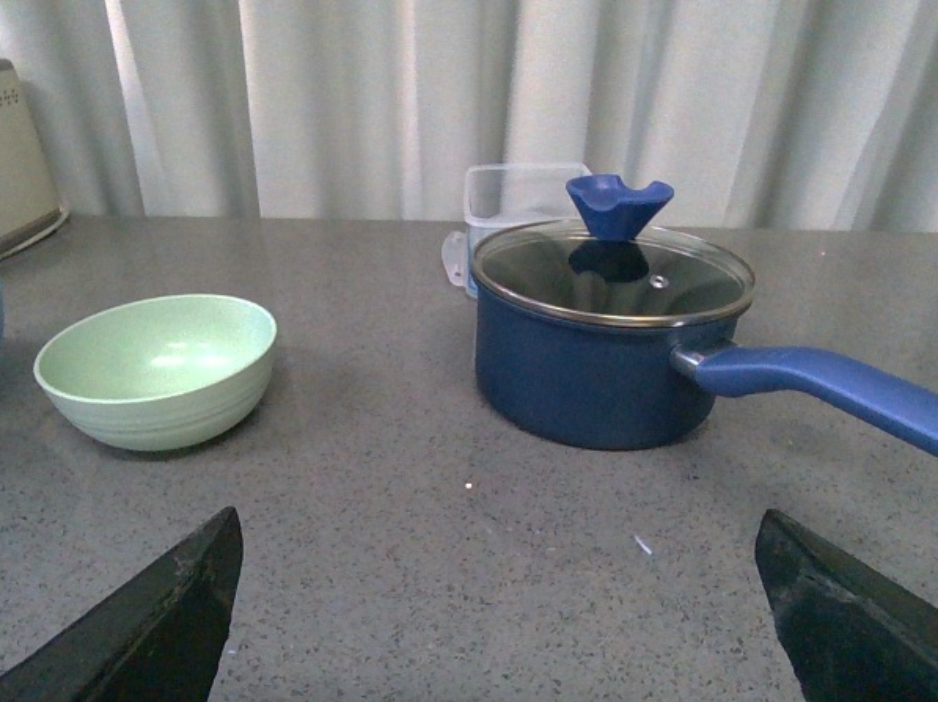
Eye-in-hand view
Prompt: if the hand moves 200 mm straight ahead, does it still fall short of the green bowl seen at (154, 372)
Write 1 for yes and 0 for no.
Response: 1

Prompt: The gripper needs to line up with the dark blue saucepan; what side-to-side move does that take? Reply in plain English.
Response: The arm's lateral step to align the jaws with the dark blue saucepan is 83 mm right.

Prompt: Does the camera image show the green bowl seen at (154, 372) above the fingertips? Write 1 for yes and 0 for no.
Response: 1.

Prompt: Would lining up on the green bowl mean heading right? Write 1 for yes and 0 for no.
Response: 0

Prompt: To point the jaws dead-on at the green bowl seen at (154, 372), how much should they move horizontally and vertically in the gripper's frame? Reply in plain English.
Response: The alignment correction needed for the green bowl seen at (154, 372) in the end effector's frame is 199 mm left and 135 mm down.

